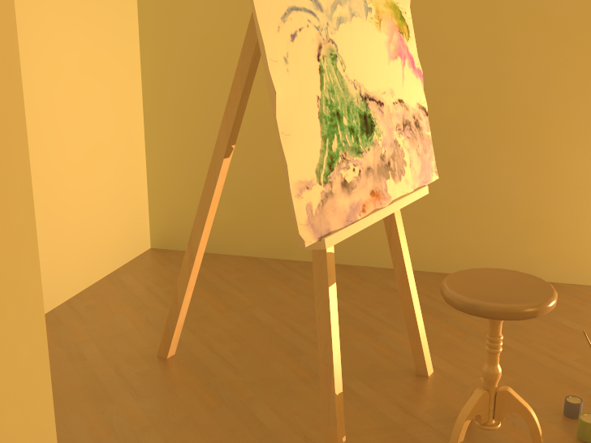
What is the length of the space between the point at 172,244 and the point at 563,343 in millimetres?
2318

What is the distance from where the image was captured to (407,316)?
270cm

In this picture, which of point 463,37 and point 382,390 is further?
point 463,37

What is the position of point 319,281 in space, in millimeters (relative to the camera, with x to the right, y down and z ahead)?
(72, 177, 2141)

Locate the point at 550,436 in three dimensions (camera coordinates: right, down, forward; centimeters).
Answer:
(84, 71, 235)

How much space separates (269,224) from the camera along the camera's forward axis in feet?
13.6

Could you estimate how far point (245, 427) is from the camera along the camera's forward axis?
2.43 metres

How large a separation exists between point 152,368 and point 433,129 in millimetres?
1888

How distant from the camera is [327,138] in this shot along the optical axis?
6.78 ft

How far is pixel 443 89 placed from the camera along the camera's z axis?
3.67 meters

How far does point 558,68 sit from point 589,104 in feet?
0.78

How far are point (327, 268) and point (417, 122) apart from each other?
0.81 meters

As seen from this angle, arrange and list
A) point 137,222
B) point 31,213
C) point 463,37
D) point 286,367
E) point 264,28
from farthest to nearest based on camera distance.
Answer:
point 137,222, point 463,37, point 286,367, point 264,28, point 31,213

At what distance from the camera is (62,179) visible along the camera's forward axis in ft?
11.3

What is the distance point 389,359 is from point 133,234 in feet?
6.14

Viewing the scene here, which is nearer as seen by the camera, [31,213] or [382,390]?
[31,213]

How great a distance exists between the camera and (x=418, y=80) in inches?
105

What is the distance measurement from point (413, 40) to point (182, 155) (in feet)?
6.14

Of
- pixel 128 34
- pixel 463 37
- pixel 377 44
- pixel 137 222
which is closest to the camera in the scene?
pixel 377 44

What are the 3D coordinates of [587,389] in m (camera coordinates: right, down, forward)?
(1.10, 0.63, 2.65)

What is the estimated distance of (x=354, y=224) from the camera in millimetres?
2130

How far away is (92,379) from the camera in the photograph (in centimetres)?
277

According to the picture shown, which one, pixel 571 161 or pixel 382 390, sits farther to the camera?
pixel 571 161
